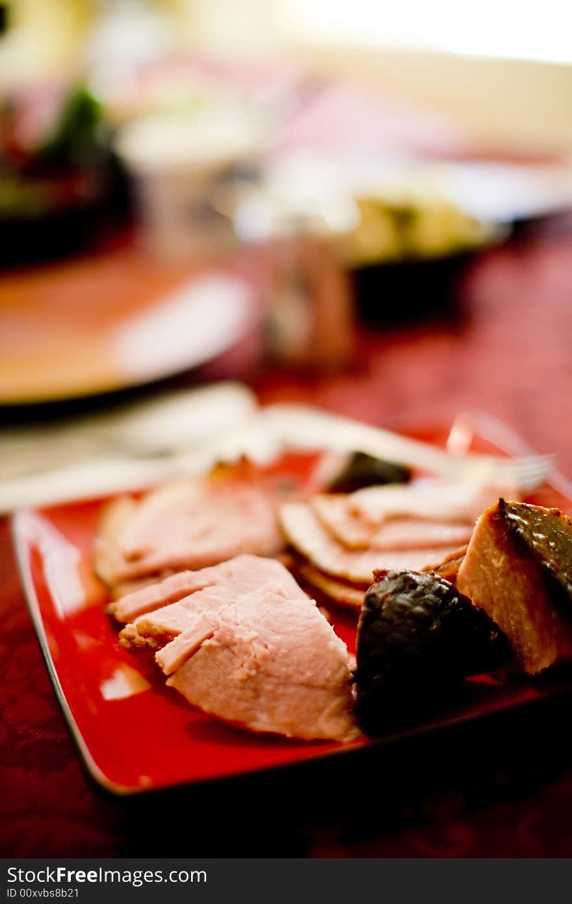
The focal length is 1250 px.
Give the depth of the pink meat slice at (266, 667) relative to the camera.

21.3 inches.

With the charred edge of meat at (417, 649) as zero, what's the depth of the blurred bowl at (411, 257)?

18.4 inches.

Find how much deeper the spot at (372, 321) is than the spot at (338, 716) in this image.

19.6 inches.

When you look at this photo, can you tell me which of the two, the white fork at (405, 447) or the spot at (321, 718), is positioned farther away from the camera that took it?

The white fork at (405, 447).

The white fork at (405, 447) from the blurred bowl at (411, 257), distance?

11.0 inches.

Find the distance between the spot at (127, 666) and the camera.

22.4 inches.

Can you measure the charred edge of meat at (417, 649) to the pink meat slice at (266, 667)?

2.7 inches.

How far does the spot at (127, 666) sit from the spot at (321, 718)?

3.9 inches.

